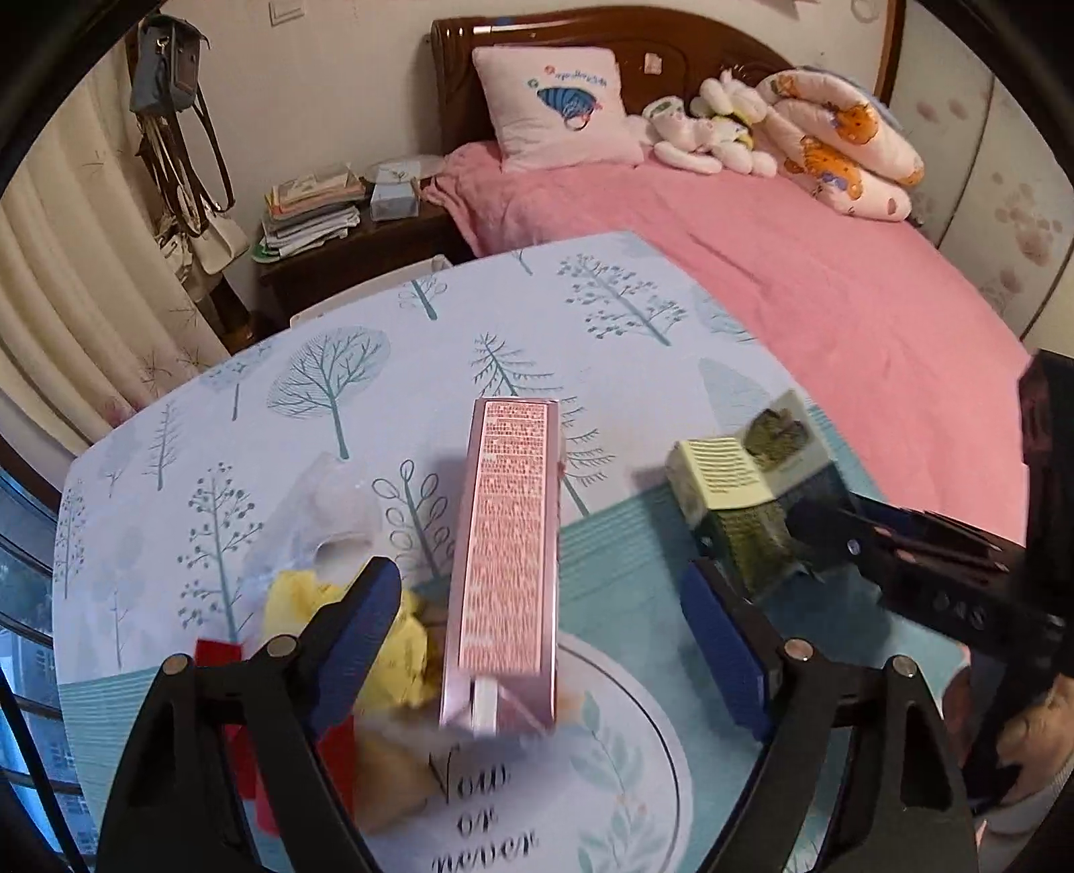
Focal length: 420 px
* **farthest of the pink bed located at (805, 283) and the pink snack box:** pink bed
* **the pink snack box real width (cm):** 3.7
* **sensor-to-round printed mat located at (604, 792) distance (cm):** 13.4
